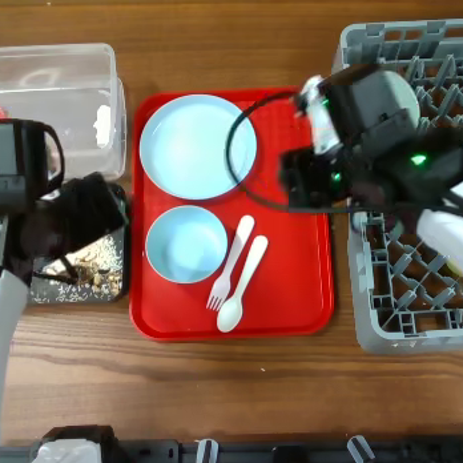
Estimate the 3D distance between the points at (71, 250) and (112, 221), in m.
0.05
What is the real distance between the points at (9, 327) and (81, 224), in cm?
19.4
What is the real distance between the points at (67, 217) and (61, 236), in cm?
2.5
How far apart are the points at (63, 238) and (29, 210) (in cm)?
10.1
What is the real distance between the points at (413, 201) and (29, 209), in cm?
31.1
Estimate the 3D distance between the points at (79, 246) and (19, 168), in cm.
13.9
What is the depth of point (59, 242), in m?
0.59
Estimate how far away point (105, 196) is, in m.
0.65
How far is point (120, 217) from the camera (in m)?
0.66
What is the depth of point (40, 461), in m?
0.62
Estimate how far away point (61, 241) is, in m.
0.59
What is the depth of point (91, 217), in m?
0.64
